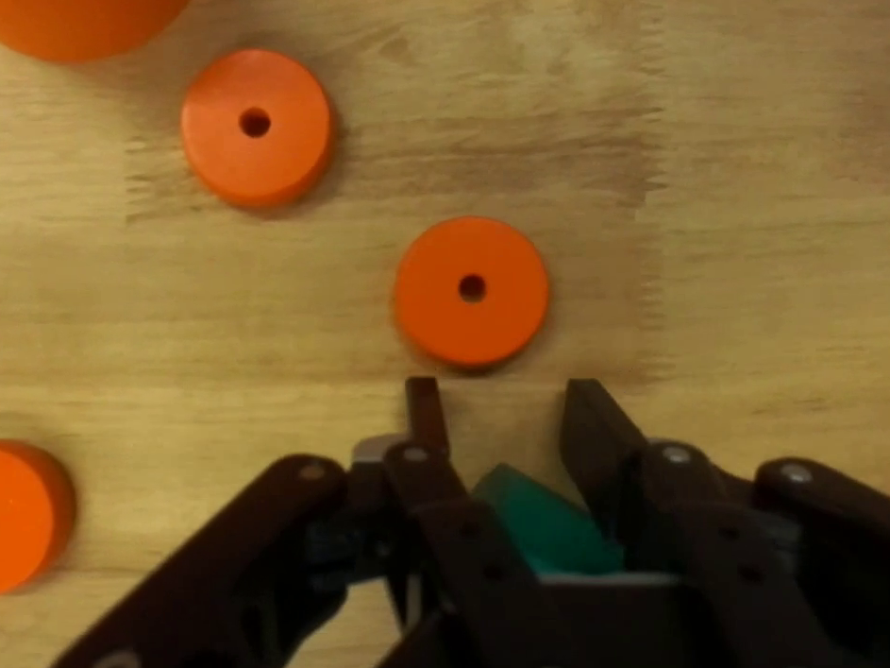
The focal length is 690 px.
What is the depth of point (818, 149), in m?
0.17
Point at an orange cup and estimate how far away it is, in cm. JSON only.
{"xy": [54, 29], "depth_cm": 16.1}
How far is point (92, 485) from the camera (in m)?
0.18
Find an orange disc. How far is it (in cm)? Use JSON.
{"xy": [255, 110], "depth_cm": 16.6}
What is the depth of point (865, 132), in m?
0.17
